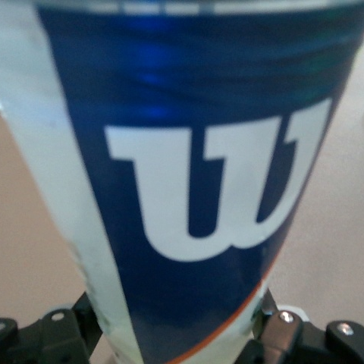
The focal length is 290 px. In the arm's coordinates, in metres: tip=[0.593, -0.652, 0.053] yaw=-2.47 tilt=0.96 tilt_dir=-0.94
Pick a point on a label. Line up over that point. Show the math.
Label: pixel (197, 190)
Spot straight below the gripper: (180, 333)
Error right in the picture ≈ 0.004 m
Error up in the picture ≈ -0.039 m, after correcting for the viewing angle (in raw pixels, the point is above the landing spot)
Picture right, in the arm's axes = (cos(yaw), sin(yaw)) = (cos(-2.47), sin(-2.47)) = (-0.783, -0.622)
Picture up, in the arm's axes = (-sin(yaw), cos(yaw)) = (0.622, -0.783)
Move = error right · picture right + error up · picture up = 0.004 · (-0.783, -0.622) + (-0.039) · (0.622, -0.783) = (-0.027, 0.028) m
Goal = tip + move = (0.593, -0.652) + (-0.027, 0.028) = (0.566, -0.624) m
Length of the move = √((-0.027)² + 0.028²) = 0.039 m
Lined up to begin with (within 0.02 m)? 0.039 ≥ 0.02, so no
